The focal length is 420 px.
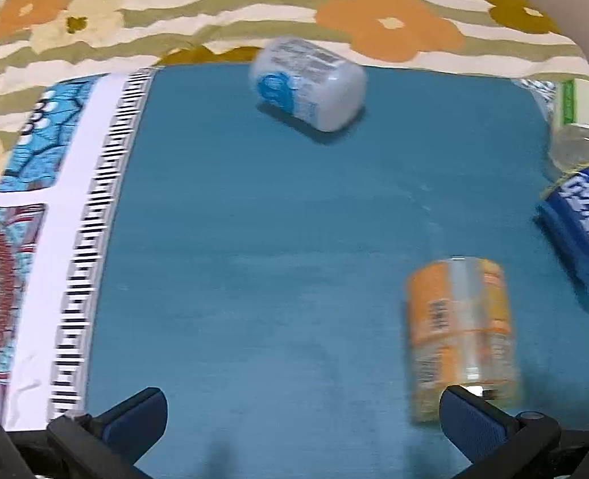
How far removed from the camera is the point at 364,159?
32.3 centimetres

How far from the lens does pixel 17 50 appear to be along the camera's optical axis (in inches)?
29.34

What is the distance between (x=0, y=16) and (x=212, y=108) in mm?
1069

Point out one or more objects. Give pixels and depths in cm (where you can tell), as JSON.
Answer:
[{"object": "orange-and-clear cup", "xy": [459, 331]}, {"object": "white-and-blue cup", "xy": [308, 85], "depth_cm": 29.5}]

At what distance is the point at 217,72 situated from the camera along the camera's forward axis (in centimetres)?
37.9

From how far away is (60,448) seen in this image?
0.075 metres

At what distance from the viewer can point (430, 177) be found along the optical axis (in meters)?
0.316

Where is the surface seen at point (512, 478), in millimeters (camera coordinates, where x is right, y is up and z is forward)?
(41, -44, 63)

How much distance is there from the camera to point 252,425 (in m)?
0.222

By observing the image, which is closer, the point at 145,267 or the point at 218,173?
the point at 145,267

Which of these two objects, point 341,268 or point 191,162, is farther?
point 191,162

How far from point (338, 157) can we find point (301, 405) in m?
0.187

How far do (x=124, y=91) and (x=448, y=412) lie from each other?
14.99 inches

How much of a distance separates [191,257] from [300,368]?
0.103 metres

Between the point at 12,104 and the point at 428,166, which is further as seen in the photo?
the point at 12,104

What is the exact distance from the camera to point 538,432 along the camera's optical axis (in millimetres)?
79

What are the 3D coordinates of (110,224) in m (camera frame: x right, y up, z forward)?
(-0.134, 0.013, 0.290)

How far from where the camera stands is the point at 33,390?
0.226 meters
